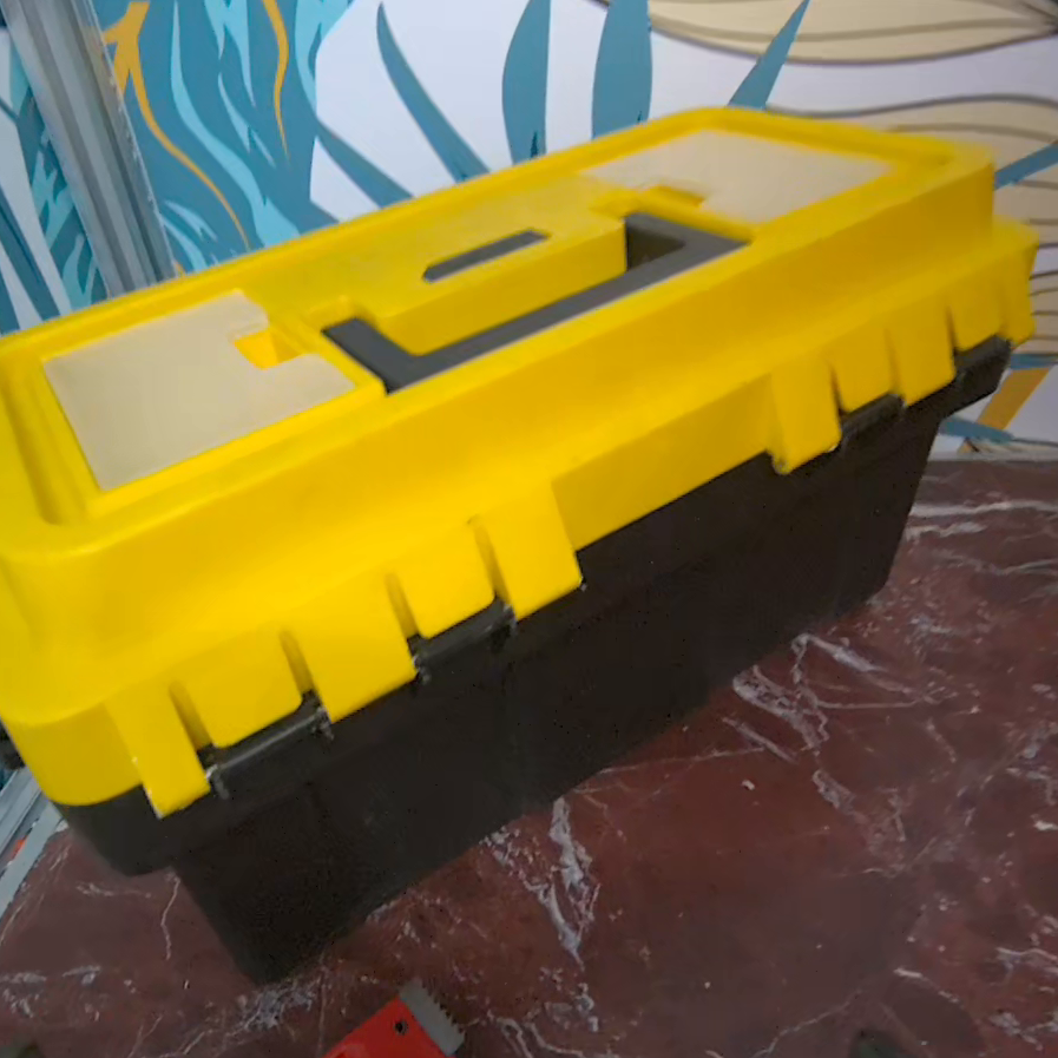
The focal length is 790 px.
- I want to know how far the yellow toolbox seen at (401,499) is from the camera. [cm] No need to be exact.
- The camera is 20cm from the yellow toolbox seen at (401,499).
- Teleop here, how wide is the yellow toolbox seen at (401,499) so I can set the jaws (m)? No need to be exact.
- Maybe 0.22m.
